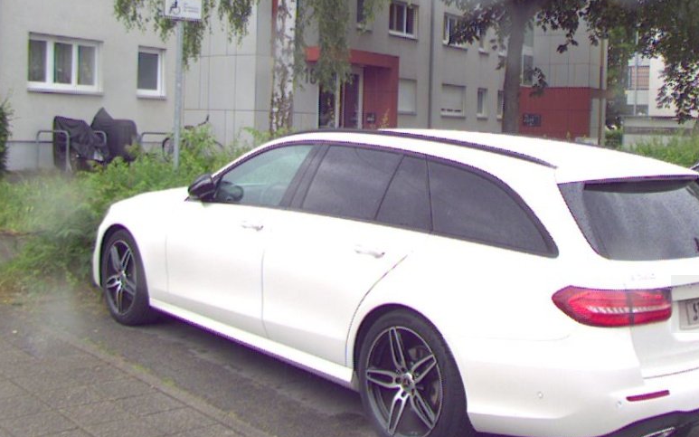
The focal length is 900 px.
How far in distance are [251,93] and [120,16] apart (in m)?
9.72

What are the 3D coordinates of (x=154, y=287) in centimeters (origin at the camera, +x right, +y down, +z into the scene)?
(-134, 45, 619)

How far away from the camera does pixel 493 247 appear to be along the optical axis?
4043 millimetres

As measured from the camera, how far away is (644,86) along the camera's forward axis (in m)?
62.9

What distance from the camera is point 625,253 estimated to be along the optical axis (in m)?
4.57

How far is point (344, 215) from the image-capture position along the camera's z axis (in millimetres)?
4774

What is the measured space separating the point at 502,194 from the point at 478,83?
33241 millimetres

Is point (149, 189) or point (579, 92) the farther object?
point (579, 92)

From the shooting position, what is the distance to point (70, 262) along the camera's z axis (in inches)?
292

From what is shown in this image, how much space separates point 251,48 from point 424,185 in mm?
17827

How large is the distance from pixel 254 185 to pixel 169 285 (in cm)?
104

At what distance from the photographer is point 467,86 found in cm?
3593

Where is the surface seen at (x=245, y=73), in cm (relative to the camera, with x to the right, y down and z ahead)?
(-255, -342, 2177)

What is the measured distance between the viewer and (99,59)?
20.8m

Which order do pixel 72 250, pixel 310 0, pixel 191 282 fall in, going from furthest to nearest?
pixel 310 0
pixel 72 250
pixel 191 282

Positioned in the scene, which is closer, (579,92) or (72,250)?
(72,250)

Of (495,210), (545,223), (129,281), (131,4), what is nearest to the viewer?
(545,223)

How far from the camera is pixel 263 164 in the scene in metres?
5.55

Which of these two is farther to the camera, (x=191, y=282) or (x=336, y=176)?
(x=191, y=282)

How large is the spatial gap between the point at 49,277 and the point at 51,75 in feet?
44.7

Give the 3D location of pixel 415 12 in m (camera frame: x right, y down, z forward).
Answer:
(2.41, -7.27, 32.46)

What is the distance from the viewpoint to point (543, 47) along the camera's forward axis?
137ft

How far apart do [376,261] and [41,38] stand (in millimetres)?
17080
